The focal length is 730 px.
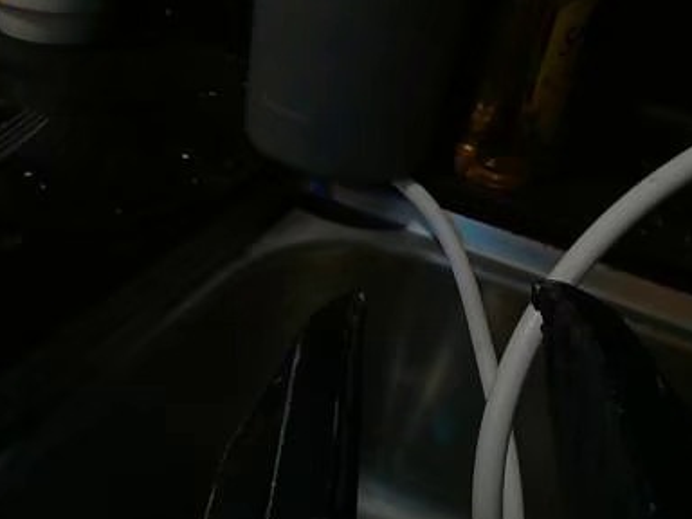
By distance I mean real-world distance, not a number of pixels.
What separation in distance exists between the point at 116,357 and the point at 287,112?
0.517ft

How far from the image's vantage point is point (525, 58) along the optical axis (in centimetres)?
37.9

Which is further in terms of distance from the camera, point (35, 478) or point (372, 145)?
point (372, 145)

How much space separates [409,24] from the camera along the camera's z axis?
34.9 centimetres

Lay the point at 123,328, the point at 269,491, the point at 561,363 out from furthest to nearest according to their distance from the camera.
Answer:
the point at 123,328 > the point at 561,363 > the point at 269,491

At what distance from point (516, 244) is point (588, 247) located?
142mm

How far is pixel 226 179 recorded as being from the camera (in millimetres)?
373

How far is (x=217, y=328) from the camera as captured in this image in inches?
13.88

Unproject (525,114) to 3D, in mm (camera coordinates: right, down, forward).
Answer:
(100, -81, 396)

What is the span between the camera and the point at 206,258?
0.35m

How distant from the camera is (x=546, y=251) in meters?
0.40

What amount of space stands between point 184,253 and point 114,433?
3.23 inches

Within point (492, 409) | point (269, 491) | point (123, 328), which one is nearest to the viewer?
point (269, 491)

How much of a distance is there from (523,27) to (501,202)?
0.10 meters

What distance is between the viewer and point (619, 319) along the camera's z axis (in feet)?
0.31

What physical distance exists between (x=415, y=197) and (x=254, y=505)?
34.0 cm

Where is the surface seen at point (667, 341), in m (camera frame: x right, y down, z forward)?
(0.168, 0.043, 0.374)

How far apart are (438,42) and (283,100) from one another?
0.284 ft

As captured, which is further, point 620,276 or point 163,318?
point 620,276

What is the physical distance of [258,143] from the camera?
0.40 m

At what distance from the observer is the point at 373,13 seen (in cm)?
34.4

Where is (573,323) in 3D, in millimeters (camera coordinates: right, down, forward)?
(30, 8, 96)

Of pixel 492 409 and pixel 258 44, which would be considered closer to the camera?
pixel 492 409
